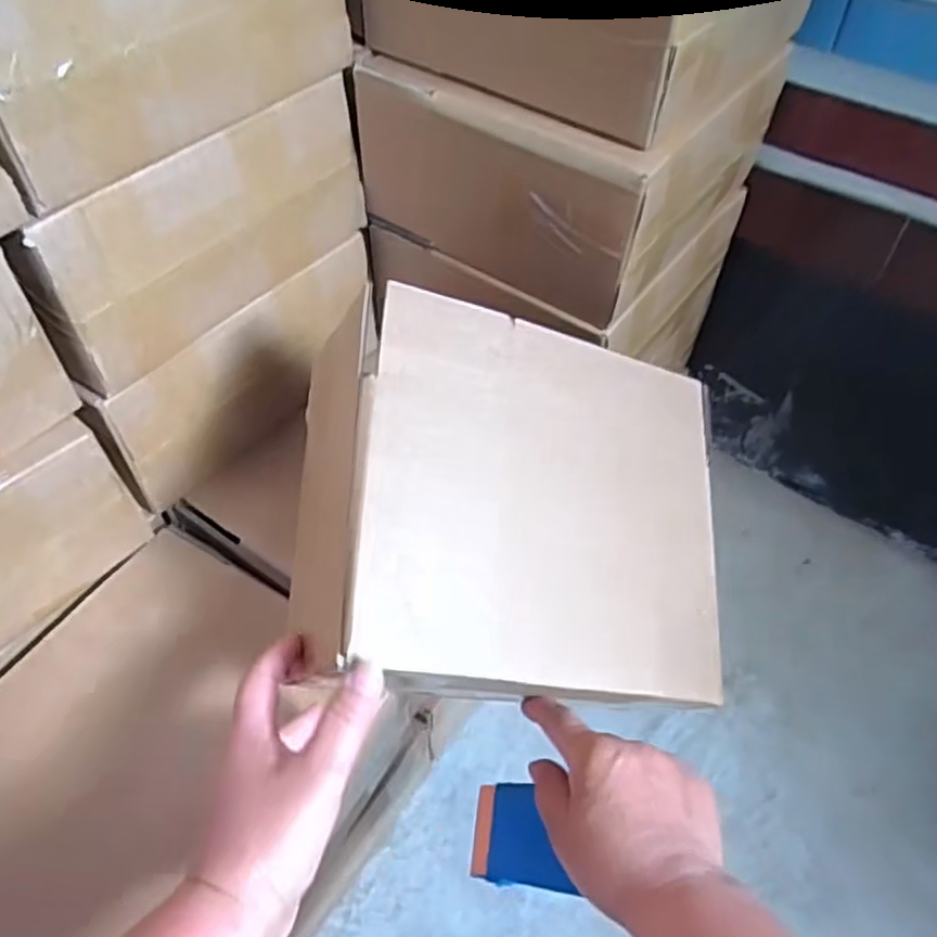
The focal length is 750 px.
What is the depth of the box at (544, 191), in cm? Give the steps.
Opposite edges: (355, 96), (780, 93)
Real size ≈ 34.8 cm
Size in the image = √((780 − 355)² + (96 − 93)²) = 425 px
Depth = focal length × real size ÷ size in the image = 750 × 34.8 ÷ 425 = 61.4 cm
